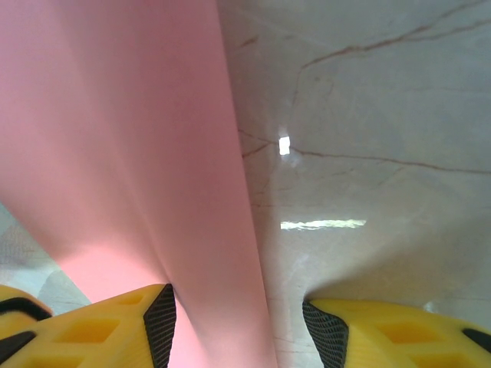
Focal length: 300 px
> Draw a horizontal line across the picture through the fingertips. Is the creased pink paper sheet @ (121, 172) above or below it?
Above
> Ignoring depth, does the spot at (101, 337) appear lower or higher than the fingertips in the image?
Lower
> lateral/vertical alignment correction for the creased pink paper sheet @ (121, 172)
Left by 2.7 cm, then up by 4.7 cm
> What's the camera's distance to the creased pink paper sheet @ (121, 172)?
6.4 cm
